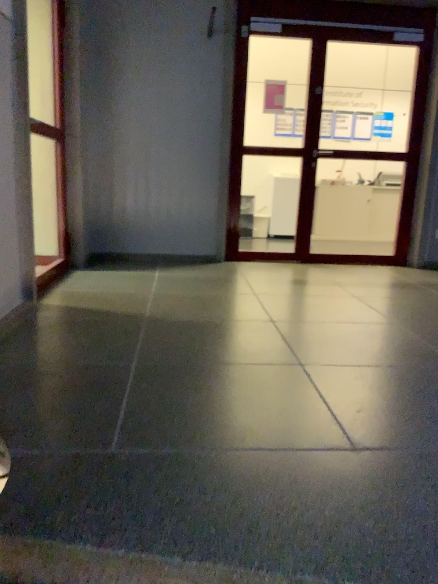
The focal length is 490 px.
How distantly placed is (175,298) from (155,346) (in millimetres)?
969

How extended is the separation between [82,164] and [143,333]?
8.01 feet

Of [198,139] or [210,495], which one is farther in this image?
[198,139]

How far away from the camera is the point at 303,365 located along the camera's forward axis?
2.13m

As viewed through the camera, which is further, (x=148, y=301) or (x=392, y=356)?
(x=148, y=301)

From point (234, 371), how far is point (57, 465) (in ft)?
2.89

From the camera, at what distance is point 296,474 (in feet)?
4.32

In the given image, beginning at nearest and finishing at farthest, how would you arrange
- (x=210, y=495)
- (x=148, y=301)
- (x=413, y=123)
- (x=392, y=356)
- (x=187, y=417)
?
(x=210, y=495) → (x=187, y=417) → (x=392, y=356) → (x=148, y=301) → (x=413, y=123)

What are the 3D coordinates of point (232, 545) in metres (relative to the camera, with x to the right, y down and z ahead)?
(0.03, 0.56, 1.06)

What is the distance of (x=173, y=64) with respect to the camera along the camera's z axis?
4.34 m

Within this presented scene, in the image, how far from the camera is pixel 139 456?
1.37 metres

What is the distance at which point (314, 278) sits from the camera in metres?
4.11

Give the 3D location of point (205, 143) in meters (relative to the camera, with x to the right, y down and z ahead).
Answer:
(-0.12, -1.31, 4.50)

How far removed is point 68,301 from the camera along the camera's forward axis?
304cm

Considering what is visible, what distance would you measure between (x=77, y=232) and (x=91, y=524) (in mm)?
3447

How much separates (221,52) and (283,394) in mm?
3518

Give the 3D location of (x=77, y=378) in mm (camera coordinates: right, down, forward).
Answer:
(-539, 357, 1873)

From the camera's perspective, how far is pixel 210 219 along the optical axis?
183 inches

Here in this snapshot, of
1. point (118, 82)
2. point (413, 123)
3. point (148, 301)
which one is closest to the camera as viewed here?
point (148, 301)

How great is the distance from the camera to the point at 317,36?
4445 mm

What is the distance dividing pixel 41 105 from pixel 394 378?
11.2ft

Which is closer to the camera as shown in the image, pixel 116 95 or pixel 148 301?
pixel 148 301

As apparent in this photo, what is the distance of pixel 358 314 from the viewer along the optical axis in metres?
2.98
